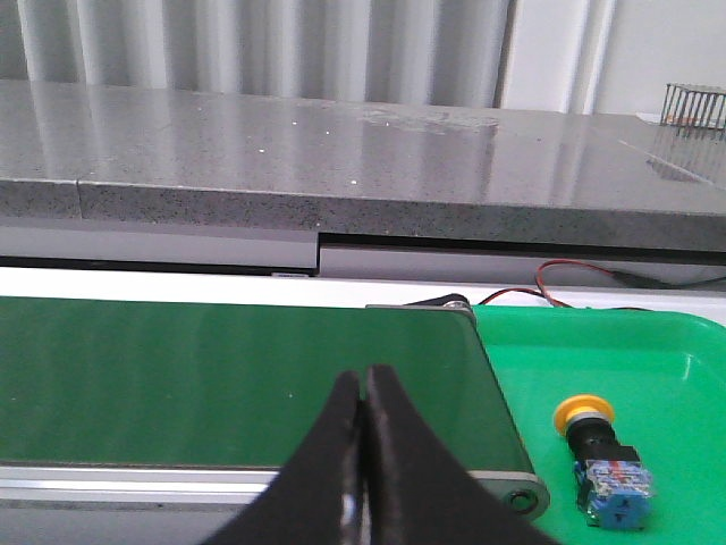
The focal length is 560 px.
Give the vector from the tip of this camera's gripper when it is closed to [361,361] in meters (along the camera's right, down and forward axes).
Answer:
(-0.002, 0.030, 0.224)

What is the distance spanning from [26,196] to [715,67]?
3.815 feet

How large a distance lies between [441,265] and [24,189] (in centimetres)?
41.2

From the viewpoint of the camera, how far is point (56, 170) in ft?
1.814

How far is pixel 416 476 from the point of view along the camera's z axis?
0.242ft

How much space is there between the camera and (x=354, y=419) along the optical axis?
9.0 centimetres

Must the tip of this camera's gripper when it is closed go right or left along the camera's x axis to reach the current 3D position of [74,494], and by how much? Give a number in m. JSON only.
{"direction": "left", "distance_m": 0.133}

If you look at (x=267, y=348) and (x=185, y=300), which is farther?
(x=185, y=300)

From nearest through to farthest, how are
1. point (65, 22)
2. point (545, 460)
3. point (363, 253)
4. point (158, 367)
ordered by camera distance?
point (158, 367) → point (545, 460) → point (363, 253) → point (65, 22)

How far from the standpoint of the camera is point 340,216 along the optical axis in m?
0.548

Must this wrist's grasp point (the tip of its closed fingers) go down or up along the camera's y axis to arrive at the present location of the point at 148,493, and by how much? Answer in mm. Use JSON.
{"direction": "down", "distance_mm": 75}

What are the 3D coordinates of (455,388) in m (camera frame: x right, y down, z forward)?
(0.055, 0.074, 0.322)

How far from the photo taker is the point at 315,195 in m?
0.541

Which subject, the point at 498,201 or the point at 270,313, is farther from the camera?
the point at 498,201

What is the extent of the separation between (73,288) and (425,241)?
0.352 meters

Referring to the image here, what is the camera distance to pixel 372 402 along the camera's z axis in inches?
3.75

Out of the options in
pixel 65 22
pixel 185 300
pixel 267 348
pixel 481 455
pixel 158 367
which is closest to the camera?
pixel 481 455

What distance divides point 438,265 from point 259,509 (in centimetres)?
53.4

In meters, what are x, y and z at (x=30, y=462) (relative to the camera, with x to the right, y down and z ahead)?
(-0.150, 0.092, 0.256)

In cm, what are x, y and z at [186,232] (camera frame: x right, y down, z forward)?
(-17.4, -2.7, 56.5)

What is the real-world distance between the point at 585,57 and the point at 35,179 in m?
0.937

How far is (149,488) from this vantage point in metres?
0.257

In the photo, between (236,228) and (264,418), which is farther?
(236,228)

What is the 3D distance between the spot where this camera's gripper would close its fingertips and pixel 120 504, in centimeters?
19.9

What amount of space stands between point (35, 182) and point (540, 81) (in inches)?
34.50

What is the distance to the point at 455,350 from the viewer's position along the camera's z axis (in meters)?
0.357

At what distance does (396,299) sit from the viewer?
55.8cm
